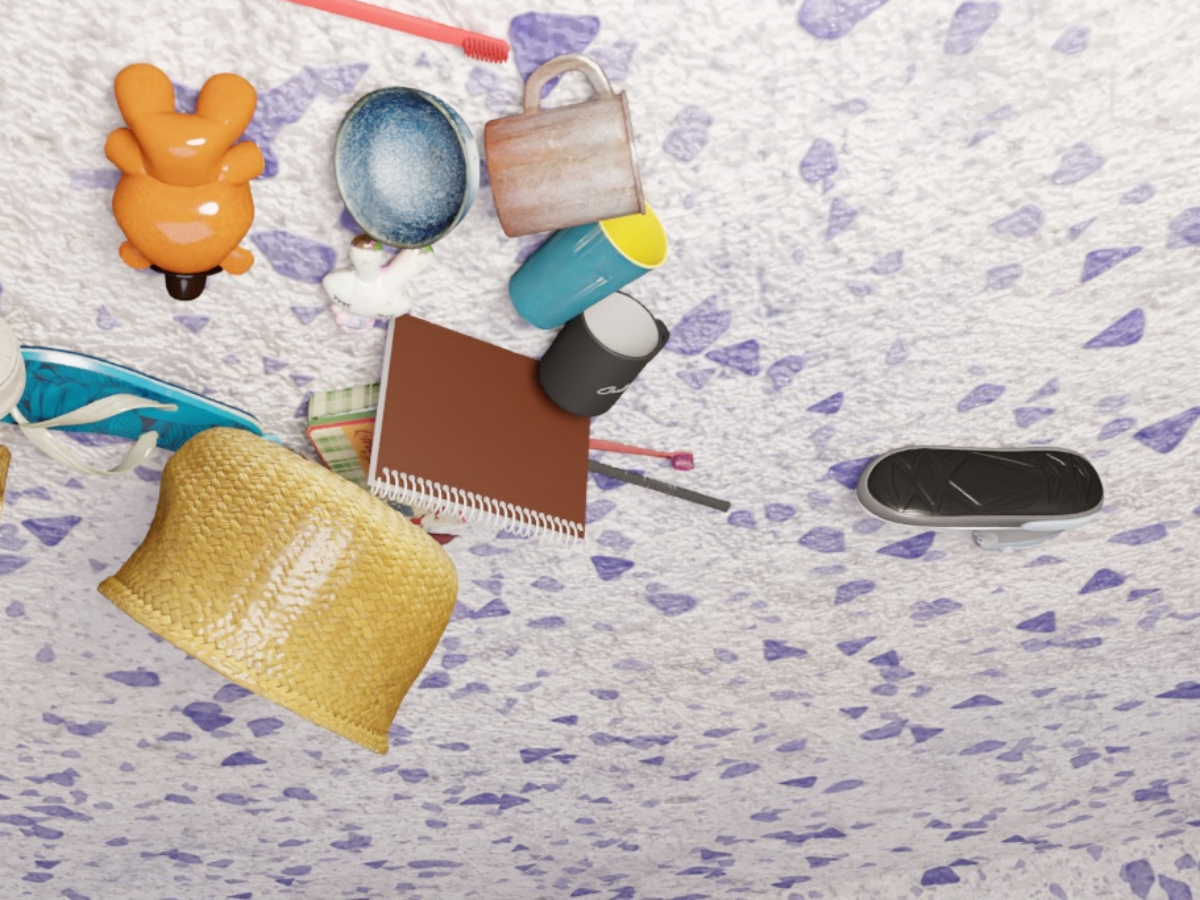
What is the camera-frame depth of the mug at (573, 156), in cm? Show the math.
Edge pixels: (547, 61), (574, 226)
Physical span across the view ≈ 12.1 cm
Span in the image = sqrt((574 - 547)^2 + (226 - 61)^2) = 167 px
Focal length ≈ 1210 px
Distance = focal length * physical span / span in the image = 1210 * 12.1 / 167 = 87.7 cm
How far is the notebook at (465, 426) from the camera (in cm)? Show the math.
Edge pixels: (394, 320), (582, 538)
Physical span across the view ≈ 25.5 cm
Span in the image = sqrt((582 - 394)^2 + (538 - 320)^2) = 288 px
Distance = focal length * physical span / span in the image = 1210 * 25.5 / 288 = 107.1 cm
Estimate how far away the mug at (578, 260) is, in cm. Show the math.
Edge pixels: (513, 305), (658, 218)
Physical span across the view ≈ 13.7 cm
Span in the image = sqrt((658 - 513)^2 + (305 - 218)^2) = 169 px
Distance = focal length * physical span / span in the image = 1210 * 13.7 / 169 = 98.1 cm
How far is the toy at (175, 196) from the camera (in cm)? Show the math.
Edge pixels: (168, 79), (168, 292)
Physical span across the view ≈ 15.5 cm
Span in the image = 292 - 79 = 213 px
Distance = focal length * physical span / span in the image = 1210 * 15.5 / 213 = 88.1 cm
